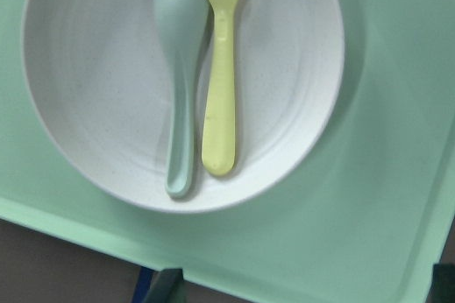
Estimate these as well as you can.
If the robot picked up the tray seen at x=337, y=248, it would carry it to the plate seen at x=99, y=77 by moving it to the left in the frame.
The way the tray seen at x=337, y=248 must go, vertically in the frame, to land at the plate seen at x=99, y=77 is up.
